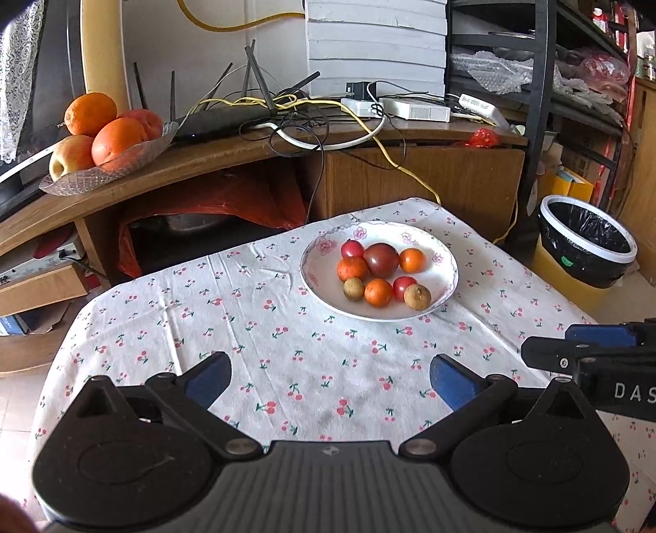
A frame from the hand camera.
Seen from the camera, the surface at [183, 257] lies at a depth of 44 centimeters.
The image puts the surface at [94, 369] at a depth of 25 centimeters.
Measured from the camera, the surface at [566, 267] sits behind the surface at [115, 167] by 16 centimeters.
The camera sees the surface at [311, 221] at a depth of 58 centimeters.
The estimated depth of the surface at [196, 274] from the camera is 36 centimeters.
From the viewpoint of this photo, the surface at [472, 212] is 54 centimeters away.
